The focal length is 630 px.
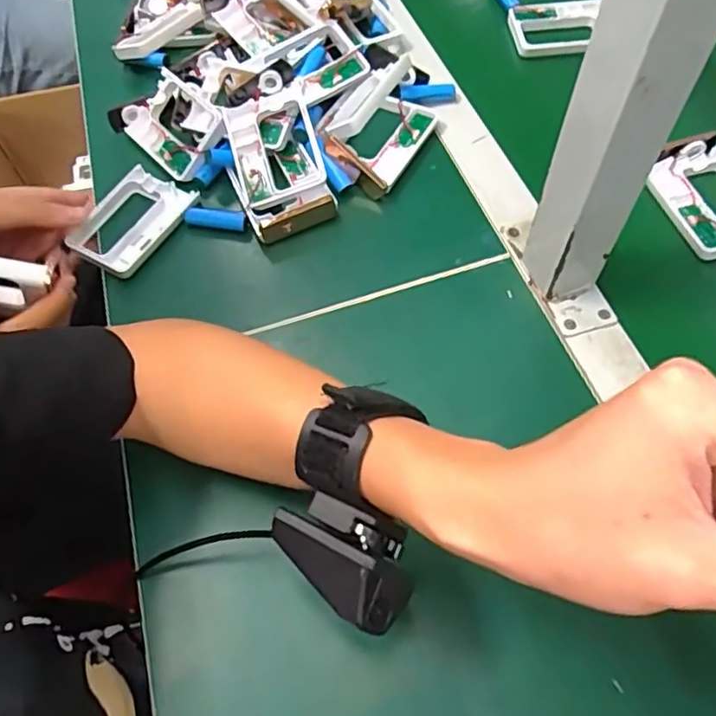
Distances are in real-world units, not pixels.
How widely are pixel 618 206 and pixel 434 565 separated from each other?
23.1 cm

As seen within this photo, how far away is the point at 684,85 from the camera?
296 mm

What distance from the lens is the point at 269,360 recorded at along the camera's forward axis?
1.042 ft

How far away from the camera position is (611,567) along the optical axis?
199 millimetres

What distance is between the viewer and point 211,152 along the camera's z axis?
493 mm

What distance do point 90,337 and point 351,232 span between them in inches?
8.75

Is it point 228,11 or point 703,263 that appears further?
point 228,11

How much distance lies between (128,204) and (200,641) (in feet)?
1.115

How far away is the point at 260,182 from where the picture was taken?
19.02 inches

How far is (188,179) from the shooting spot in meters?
0.505

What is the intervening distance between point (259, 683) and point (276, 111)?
39.9 cm

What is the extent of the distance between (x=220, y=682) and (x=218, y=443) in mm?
134

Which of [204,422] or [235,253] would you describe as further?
[235,253]

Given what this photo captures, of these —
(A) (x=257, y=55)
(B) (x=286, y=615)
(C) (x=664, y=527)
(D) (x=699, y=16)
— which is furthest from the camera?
(A) (x=257, y=55)

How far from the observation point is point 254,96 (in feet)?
1.613

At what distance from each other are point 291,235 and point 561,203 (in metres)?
0.201

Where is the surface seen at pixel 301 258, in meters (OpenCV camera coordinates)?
(-0.046, -0.081, 0.477)

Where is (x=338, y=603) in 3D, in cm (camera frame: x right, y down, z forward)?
(-1.0, 9.7, 27.0)

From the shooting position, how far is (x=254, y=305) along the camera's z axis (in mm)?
455

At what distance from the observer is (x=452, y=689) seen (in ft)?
1.172

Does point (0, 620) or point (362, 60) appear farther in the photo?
point (362, 60)

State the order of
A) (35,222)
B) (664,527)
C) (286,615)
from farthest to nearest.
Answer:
(35,222) > (286,615) > (664,527)

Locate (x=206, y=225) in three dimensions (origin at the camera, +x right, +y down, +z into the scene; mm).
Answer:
(-123, -109, 484)
